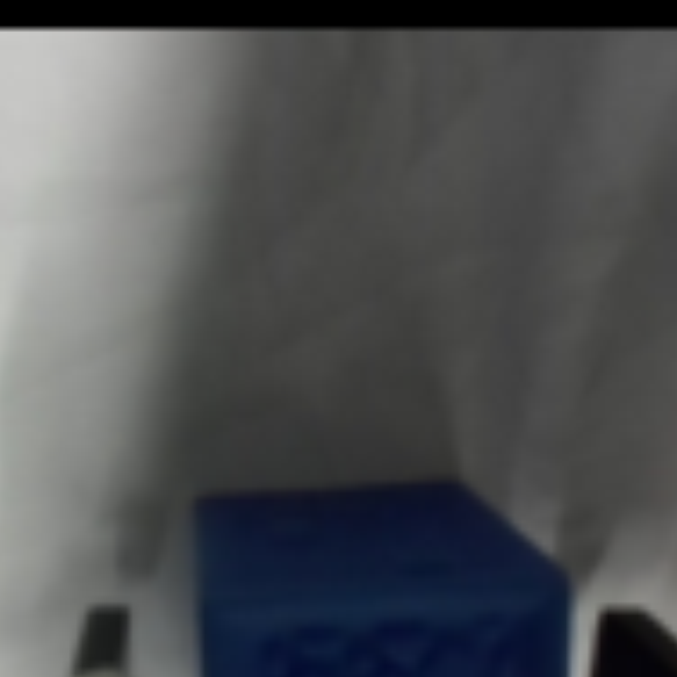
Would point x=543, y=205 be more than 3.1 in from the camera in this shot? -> yes
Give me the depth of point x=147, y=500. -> around 16.7 cm
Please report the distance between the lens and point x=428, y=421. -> around 17.5 cm
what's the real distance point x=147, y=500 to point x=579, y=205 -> around 9.7 cm
